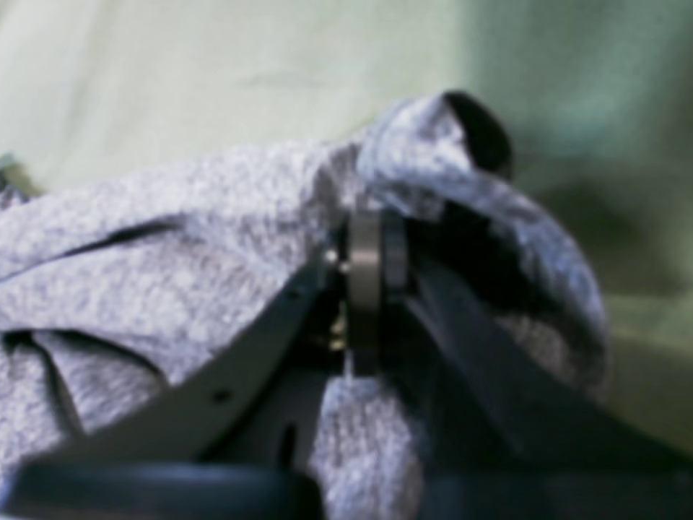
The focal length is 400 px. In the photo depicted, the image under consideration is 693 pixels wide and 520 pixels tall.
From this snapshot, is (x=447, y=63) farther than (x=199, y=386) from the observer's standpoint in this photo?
Yes

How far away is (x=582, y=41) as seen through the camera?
0.343 ft

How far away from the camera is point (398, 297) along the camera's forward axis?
0.09 metres

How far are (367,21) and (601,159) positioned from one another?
0.301 ft

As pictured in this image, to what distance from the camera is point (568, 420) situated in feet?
0.17

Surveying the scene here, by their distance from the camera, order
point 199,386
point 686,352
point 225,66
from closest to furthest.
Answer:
point 199,386
point 686,352
point 225,66

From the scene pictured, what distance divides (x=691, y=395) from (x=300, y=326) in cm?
8.8

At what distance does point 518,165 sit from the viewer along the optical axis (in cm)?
10.8

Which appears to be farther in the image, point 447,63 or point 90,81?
point 90,81

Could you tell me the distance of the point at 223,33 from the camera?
0.562 feet

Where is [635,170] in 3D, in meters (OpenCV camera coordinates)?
(0.073, -0.023, 0.094)

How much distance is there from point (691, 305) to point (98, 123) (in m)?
0.24

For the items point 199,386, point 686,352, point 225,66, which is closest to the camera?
point 199,386

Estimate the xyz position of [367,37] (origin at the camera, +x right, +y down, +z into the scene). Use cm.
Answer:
(0.8, -7.7, 13.7)

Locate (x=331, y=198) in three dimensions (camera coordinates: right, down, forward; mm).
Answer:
(-4, -17, 114)

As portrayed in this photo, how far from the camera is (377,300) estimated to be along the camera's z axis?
0.09 meters

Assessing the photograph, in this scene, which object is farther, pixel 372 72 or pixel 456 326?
pixel 372 72

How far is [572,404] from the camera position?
0.06 meters

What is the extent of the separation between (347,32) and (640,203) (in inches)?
4.34

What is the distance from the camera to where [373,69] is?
0.14 metres

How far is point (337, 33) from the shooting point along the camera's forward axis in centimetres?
14.4

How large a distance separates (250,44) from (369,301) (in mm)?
128

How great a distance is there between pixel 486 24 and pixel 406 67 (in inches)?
1.08
